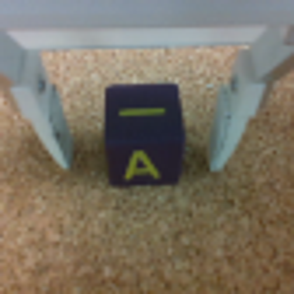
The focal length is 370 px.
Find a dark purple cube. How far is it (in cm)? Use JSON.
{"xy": [141, 131], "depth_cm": 16.0}
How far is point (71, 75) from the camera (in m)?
0.226
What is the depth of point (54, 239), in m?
0.165
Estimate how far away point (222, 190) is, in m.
0.180
